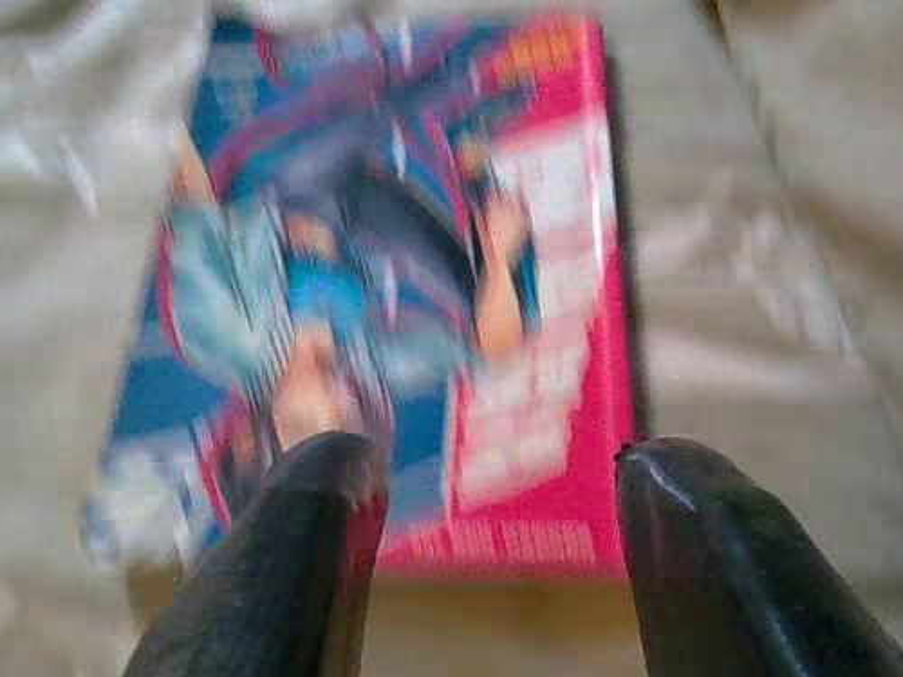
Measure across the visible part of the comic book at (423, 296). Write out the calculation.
True size ≈ 14.7 cm
Opposite edges: (145, 296), (622, 296)
Apparent size = 622 − 145 = 477 px
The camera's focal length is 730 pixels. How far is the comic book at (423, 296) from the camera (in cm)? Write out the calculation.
Depth = focal length × true size / apparent size = 730 × 14.7 / 477 = 22.5 cm
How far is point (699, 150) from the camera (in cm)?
23.5
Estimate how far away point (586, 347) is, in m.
0.20
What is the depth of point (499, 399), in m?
0.19
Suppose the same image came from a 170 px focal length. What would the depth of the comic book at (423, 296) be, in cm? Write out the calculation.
Depth = focal length × true size / apparent size = 170 × 14.7 / 477 = 5.2 cm
